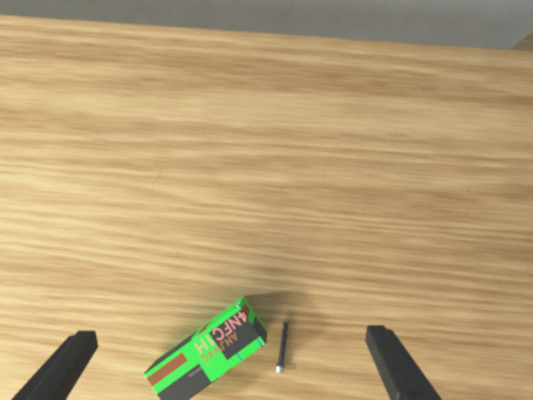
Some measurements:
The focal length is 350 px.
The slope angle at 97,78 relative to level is 0°.
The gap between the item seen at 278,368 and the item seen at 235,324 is 0.9 cm.
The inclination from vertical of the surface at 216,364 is 90°.
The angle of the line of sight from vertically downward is 5°.
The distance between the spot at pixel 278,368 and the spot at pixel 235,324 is 4.7 cm.
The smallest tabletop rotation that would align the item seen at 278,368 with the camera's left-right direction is 82°.
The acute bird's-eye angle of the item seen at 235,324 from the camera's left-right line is 36°.
